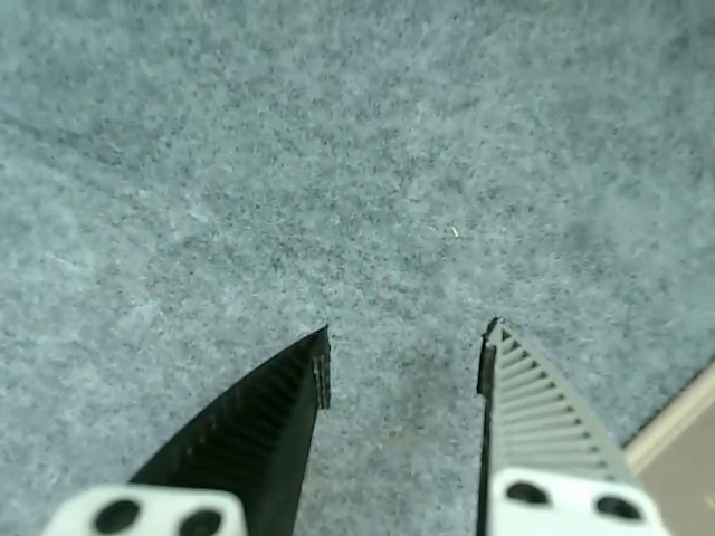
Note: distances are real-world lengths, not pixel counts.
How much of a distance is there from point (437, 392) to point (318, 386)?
0.150 ft

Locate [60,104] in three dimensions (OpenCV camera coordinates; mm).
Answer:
(-74, -41, 127)

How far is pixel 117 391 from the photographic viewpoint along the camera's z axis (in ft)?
0.476

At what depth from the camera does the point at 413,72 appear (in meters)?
0.128

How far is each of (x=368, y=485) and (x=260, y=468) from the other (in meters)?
0.080

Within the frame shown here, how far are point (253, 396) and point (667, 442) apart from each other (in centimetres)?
12.8

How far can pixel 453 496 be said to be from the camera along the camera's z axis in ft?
0.518

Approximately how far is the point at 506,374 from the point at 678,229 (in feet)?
0.248

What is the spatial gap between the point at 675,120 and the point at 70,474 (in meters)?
0.197

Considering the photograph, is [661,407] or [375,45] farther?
[661,407]

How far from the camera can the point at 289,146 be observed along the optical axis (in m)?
0.131

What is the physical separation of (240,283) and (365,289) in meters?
0.035

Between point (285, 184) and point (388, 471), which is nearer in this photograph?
point (285, 184)

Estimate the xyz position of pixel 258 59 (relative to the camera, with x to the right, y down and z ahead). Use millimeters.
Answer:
(-24, -52, 126)

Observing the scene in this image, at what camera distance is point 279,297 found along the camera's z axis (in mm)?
140

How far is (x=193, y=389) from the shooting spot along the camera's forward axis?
0.146 m

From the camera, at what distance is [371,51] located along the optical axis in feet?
0.414

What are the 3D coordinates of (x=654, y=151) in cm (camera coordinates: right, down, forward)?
(7.9, -3.2, 13.5)

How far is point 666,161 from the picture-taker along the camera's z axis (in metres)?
0.136

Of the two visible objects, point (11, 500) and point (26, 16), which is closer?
point (26, 16)

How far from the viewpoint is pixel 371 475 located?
15.5 cm
